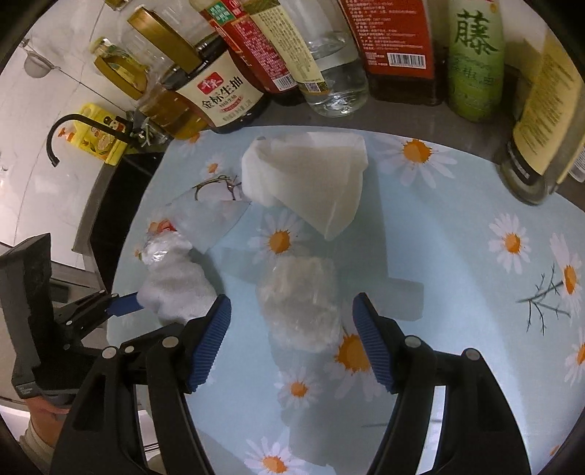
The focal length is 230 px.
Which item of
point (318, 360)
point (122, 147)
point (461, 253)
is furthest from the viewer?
point (122, 147)

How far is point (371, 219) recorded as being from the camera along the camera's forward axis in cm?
15.1

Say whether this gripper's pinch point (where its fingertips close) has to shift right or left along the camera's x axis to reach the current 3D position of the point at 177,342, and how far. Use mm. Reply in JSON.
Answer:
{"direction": "left", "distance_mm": 44}

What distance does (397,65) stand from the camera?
0.396ft

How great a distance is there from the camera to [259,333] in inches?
6.53

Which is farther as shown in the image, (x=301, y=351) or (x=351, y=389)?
(x=301, y=351)

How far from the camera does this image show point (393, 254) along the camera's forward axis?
0.138m

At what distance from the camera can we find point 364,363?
126 mm

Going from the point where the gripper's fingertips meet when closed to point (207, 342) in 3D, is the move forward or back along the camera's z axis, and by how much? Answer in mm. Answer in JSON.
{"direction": "back", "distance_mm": 47}

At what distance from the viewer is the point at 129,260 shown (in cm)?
30.1

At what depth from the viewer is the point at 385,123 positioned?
164 mm

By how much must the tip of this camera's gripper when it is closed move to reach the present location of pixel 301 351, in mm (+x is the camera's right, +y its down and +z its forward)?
(7, 42, 18)

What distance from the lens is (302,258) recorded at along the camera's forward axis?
165mm

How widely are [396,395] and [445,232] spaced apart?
0.113 meters

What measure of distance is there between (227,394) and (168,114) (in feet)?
1.187

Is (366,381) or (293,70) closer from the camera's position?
(366,381)

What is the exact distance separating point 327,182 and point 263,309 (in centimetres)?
10.3

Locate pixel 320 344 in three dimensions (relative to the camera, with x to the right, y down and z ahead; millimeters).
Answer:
(21, 70, 143)

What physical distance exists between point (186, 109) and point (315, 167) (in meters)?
0.257

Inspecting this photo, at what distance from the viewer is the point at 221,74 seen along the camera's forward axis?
6.94 inches

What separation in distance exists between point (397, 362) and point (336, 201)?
0.087 metres

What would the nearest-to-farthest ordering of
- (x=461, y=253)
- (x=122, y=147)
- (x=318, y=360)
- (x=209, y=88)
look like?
(x=461, y=253), (x=318, y=360), (x=209, y=88), (x=122, y=147)

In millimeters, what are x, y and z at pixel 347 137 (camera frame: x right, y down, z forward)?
(41, -75, 144)

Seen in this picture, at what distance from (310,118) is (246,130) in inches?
3.28

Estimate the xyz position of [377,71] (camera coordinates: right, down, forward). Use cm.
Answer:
(7.4, -14.3, 13.7)

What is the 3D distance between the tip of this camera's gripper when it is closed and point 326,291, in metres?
0.031

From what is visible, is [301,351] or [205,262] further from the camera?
[205,262]
